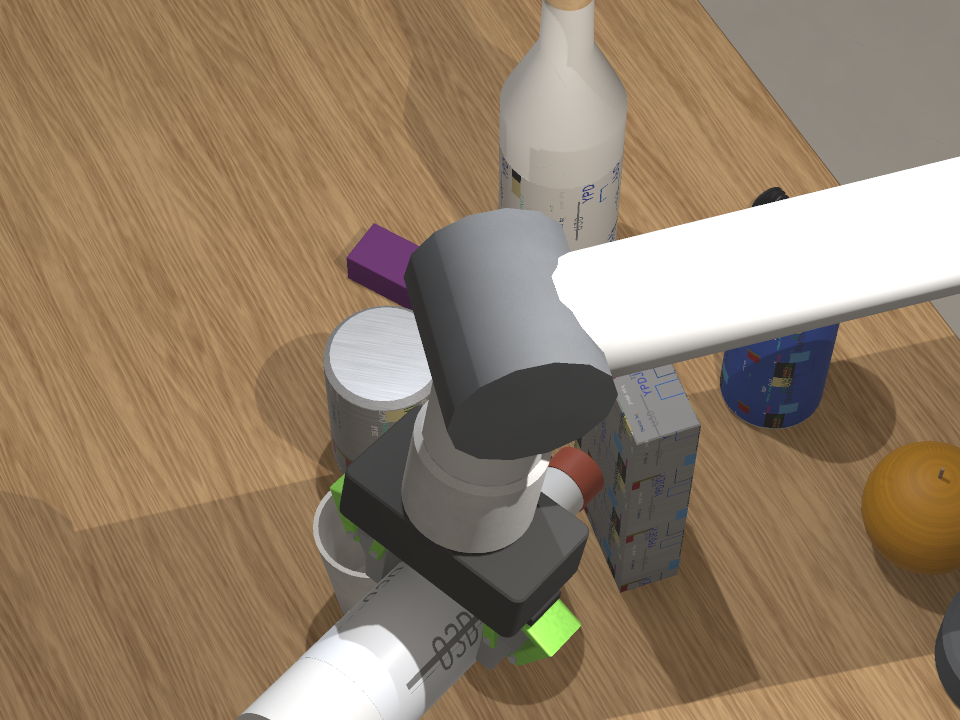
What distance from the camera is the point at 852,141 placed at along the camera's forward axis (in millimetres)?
2724

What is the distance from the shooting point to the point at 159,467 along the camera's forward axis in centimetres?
143.9

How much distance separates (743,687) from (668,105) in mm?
442

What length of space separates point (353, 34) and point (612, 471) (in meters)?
0.463

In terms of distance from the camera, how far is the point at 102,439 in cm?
144.9

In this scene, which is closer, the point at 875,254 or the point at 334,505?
the point at 875,254

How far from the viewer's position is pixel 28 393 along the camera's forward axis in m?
1.468

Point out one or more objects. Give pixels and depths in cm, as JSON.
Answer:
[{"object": "box", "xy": [643, 476], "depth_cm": 127.3}]

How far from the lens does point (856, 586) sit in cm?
139.3

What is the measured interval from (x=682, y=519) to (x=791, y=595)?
0.338 ft

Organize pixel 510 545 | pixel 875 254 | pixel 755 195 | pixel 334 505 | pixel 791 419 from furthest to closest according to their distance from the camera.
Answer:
pixel 755 195, pixel 791 419, pixel 334 505, pixel 510 545, pixel 875 254

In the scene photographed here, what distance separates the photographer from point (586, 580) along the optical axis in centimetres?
139.6

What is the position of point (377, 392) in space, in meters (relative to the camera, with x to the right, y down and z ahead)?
(-0.060, 0.019, 1.339)

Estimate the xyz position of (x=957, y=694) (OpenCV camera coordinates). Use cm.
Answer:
(28.0, 19.6, 133.9)

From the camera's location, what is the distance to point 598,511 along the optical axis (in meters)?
1.383

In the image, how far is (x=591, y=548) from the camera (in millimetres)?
1408

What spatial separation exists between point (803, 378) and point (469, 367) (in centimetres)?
53.3

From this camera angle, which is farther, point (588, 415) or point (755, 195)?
point (755, 195)
